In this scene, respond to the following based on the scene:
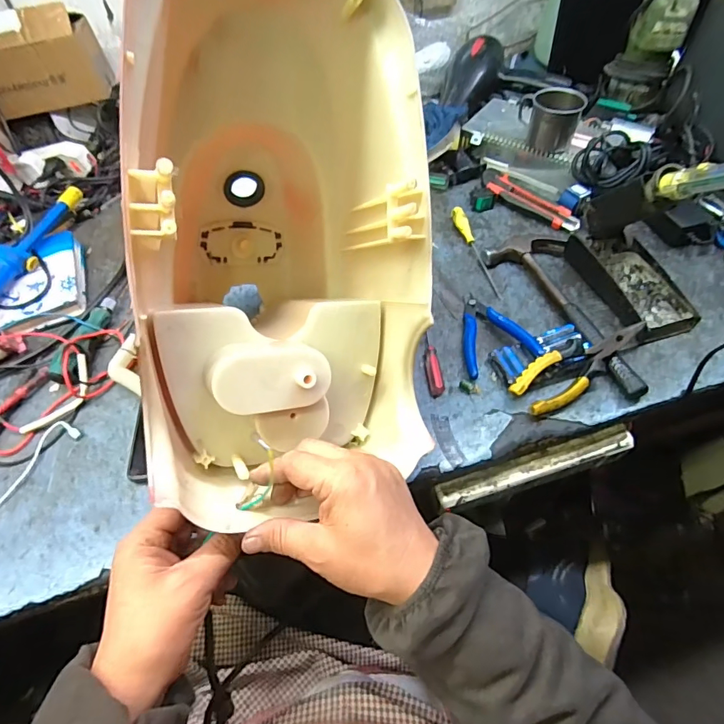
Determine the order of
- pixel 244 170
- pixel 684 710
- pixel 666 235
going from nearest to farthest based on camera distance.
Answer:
1. pixel 244 170
2. pixel 666 235
3. pixel 684 710

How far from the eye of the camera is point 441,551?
1.025 feet

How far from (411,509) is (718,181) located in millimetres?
395

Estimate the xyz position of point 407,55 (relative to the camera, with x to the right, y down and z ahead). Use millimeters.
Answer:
(34, -224, 335)

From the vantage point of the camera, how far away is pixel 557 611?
20.42 inches

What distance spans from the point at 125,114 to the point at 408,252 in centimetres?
21.8

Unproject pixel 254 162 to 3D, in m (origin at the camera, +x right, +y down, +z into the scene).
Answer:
(-0.107, -0.197, 0.451)

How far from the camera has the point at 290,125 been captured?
1.351ft

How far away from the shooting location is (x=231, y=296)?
58.0 centimetres

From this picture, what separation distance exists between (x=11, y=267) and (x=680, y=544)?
4.740ft

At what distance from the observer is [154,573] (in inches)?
12.48

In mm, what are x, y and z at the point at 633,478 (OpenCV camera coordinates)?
(686, 294, 1154)

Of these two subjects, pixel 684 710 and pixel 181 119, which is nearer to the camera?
pixel 181 119

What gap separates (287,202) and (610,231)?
384 mm

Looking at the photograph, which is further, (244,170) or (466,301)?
(466,301)

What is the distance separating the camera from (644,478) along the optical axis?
3.775 feet

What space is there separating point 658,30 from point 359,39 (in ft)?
1.845

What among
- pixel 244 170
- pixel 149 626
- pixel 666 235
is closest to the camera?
pixel 149 626

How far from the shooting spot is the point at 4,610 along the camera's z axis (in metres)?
0.377

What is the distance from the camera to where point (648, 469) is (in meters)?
1.152

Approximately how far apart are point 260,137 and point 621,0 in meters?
0.923

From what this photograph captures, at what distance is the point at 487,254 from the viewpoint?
58.1 centimetres
